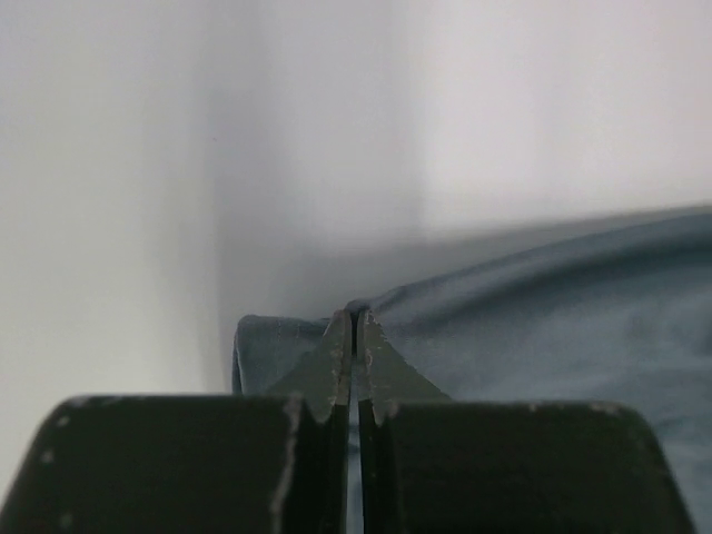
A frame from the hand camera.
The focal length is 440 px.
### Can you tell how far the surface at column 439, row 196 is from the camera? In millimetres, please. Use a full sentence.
From where the picture was taken, the surface at column 439, row 196 is about 168 millimetres away.

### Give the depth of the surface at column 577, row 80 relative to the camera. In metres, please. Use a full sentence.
The surface at column 577, row 80 appears at a camera distance of 0.161 metres.

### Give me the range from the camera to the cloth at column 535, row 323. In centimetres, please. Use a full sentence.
The z-distance from the camera to the cloth at column 535, row 323 is 17.2 centimetres.

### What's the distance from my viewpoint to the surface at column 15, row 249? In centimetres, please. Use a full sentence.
The surface at column 15, row 249 is at a depth of 17.0 centimetres.

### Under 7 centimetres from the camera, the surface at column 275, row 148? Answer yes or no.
no

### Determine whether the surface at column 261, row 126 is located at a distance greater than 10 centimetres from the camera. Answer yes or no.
yes

